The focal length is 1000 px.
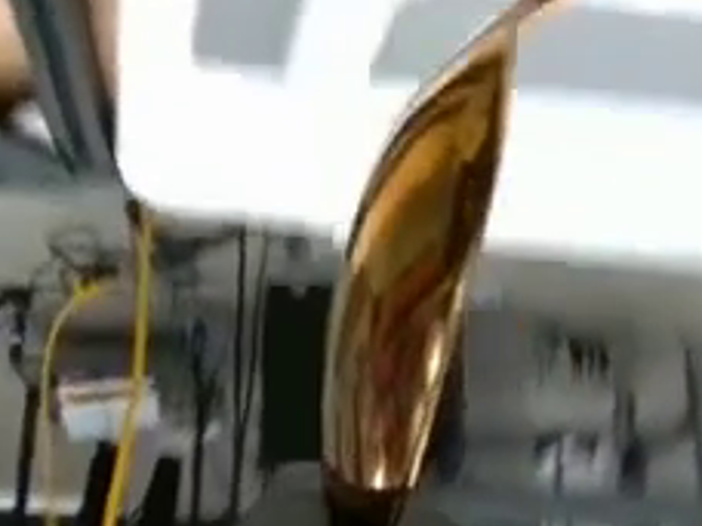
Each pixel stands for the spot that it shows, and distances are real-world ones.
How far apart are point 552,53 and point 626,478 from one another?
9.208 feet

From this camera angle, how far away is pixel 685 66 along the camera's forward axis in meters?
0.361

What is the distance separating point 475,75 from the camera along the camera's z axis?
0.092 meters

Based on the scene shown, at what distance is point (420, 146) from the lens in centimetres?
9.0

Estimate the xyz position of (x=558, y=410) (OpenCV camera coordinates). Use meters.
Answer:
(0.595, 0.435, 2.992)

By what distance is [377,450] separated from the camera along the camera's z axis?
0.091 metres

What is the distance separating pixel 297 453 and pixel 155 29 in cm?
211.2

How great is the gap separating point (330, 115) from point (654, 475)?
9.472 feet

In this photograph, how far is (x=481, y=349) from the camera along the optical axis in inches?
119.42

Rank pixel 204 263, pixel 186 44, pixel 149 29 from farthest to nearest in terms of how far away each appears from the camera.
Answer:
pixel 204 263
pixel 186 44
pixel 149 29

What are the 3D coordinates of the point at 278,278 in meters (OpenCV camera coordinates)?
(-0.190, 0.041, 2.538)

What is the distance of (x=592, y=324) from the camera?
114.00 inches

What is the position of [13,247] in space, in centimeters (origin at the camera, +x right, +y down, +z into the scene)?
(-80.7, -3.8, 232.0)

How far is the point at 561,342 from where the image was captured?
3.014 m

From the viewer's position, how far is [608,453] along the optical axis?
2983 mm

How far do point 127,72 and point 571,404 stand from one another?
9.364ft

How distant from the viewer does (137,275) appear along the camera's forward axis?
97.51 inches

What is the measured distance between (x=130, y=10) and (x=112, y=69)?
0.282 feet

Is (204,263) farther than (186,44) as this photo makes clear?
Yes

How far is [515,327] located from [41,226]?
137.8cm

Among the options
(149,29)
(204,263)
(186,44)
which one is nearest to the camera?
(149,29)

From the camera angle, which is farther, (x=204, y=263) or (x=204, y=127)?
(x=204, y=263)
